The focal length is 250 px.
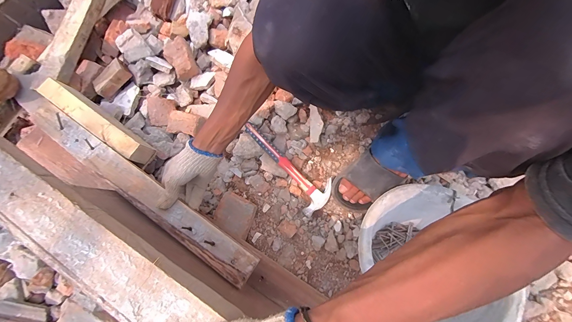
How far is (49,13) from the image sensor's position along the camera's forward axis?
714mm

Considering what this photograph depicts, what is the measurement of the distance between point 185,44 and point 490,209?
736 mm

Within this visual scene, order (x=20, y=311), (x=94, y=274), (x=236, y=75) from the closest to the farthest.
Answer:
(x=94, y=274) < (x=236, y=75) < (x=20, y=311)

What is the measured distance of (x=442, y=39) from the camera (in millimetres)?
263

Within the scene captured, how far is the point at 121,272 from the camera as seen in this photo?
251 mm

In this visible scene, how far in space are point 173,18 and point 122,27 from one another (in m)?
0.139

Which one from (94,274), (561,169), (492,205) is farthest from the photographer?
(94,274)

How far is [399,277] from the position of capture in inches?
7.89

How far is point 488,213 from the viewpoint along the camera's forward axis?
211mm

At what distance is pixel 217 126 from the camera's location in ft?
1.443

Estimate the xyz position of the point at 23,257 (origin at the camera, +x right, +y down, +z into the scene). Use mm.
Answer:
(-596, 220, 576)

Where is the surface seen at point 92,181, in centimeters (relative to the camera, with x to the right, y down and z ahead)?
(-43.6, 4.5, 57.0)

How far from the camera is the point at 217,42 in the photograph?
694 millimetres

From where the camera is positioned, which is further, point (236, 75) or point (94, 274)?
point (236, 75)

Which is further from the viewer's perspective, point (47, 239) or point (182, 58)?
point (182, 58)

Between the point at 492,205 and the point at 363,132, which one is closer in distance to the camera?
the point at 492,205

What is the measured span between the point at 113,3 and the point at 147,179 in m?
0.575

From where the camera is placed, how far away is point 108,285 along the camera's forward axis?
0.251m

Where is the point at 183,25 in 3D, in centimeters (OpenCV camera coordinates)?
(-28.5, -37.9, 71.0)

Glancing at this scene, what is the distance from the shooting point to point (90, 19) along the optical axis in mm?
669

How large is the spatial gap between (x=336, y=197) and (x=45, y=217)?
473 mm

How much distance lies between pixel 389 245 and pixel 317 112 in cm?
34.4

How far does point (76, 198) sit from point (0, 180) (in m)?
0.082
